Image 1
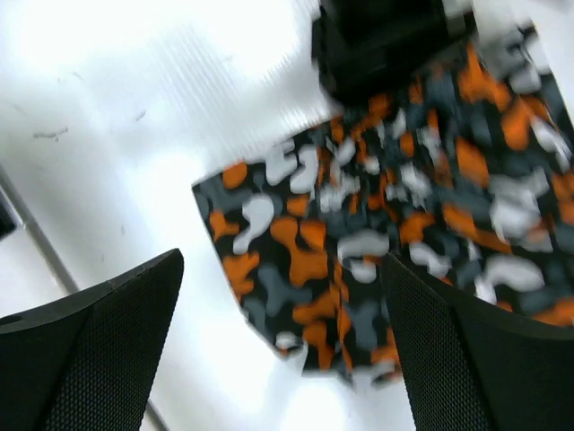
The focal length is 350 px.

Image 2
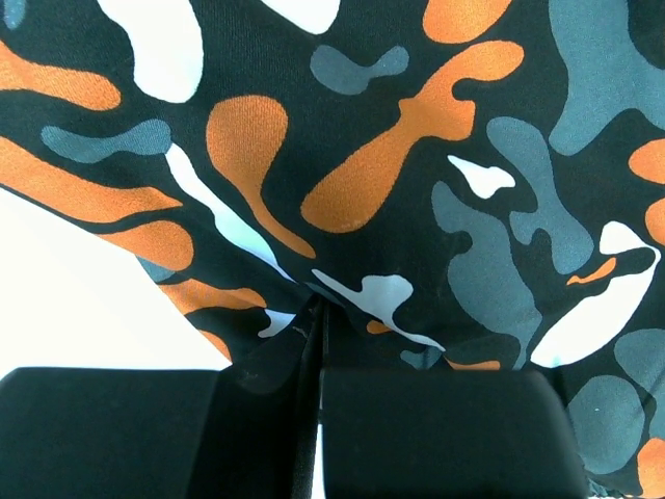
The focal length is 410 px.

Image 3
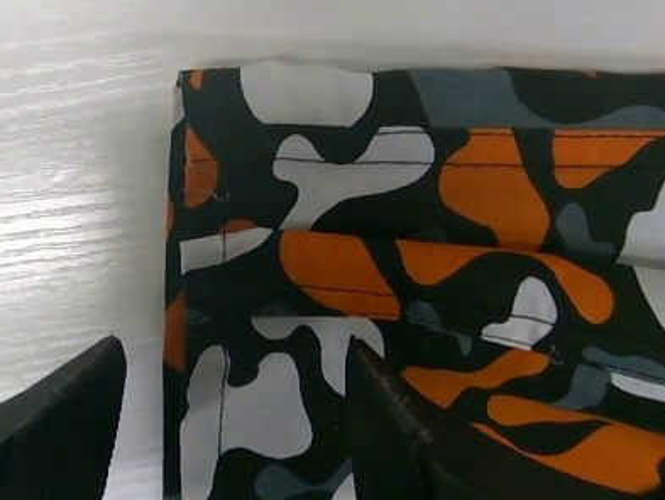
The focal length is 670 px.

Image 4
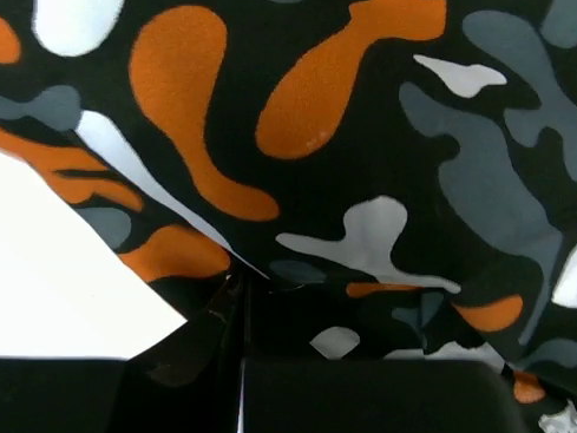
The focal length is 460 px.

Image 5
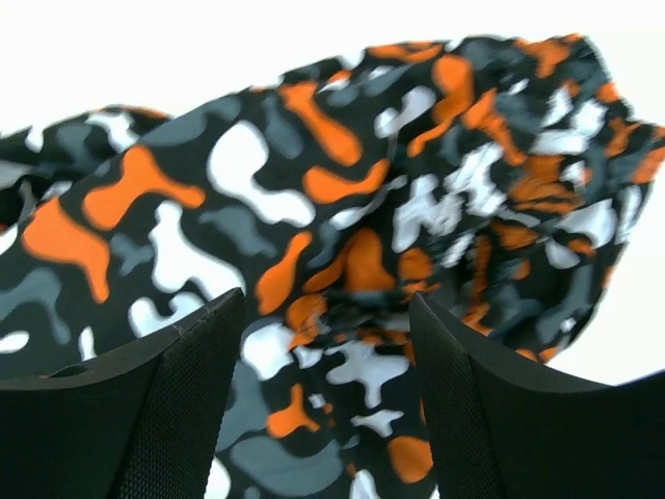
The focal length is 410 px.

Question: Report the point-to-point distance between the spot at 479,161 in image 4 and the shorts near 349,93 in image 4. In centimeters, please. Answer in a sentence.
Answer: That's roughly 3.4 centimeters.

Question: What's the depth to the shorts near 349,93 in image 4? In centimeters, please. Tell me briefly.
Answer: Somewhere near 10.1 centimeters.

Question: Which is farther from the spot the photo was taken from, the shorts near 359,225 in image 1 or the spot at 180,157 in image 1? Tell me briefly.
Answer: The spot at 180,157 in image 1, by depth.

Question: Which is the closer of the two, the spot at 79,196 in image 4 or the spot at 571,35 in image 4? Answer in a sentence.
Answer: I'd say the spot at 571,35 in image 4.

